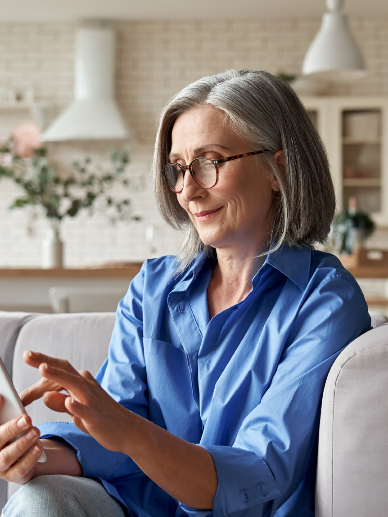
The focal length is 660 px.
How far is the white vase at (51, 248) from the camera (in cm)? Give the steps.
Opposite edges: (52, 222), (52, 268)
True span ~ 24.9 cm
Apparent span = 268 - 222 = 46 px
Depth = focal length * true span / apparent span = 660 * 24.9 / 46 = 357.3 cm
